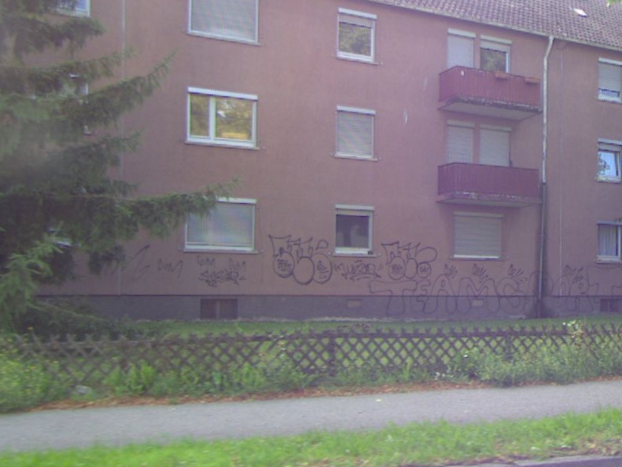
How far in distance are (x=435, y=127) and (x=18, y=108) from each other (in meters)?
16.1

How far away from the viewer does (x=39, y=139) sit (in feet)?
44.9

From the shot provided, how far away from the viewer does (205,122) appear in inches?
888

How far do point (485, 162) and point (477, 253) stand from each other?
2897 mm

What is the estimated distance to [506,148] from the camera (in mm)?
25665

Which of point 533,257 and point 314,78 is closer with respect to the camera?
point 314,78

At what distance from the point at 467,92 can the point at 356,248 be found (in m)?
5.63

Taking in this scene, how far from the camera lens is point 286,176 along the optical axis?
75.6ft

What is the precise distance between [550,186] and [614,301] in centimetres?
481

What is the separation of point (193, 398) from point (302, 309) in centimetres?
1417

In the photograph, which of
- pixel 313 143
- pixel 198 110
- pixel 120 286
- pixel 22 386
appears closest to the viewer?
pixel 22 386

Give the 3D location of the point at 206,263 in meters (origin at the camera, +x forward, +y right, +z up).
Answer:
(22.30, -2.67, -0.79)

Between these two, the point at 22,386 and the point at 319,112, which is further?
the point at 319,112

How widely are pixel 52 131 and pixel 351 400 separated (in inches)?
278

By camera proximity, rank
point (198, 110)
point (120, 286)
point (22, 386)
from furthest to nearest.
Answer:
point (198, 110), point (120, 286), point (22, 386)

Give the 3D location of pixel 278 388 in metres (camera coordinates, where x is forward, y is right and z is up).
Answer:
(9.51, -0.35, -1.73)

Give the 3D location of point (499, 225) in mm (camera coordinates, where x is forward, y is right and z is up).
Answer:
(25468, 6098, 260)

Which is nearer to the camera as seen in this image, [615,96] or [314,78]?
[314,78]

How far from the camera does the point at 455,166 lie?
23704 mm

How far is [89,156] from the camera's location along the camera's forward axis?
13.3 metres

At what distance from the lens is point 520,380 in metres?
9.98

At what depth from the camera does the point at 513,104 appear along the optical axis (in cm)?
2448

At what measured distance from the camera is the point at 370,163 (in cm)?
2396
